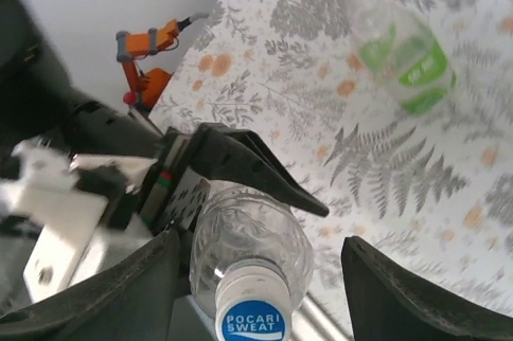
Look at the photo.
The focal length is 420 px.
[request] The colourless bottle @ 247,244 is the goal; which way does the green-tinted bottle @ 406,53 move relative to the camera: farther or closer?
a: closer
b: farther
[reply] a
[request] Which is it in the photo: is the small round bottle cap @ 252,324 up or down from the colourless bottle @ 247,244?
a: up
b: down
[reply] b
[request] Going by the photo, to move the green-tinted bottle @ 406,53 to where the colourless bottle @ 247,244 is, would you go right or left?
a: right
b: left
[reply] b
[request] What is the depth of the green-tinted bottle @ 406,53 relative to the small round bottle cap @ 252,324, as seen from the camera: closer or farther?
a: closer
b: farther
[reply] b
